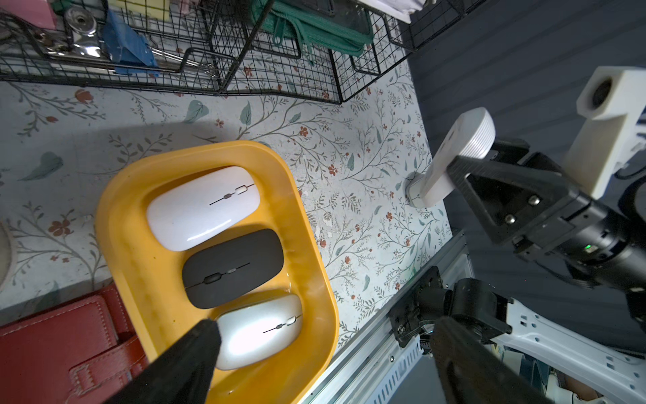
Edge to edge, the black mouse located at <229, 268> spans 5.5 centimetres.
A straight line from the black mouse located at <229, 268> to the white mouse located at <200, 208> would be 6.4 centimetres long.
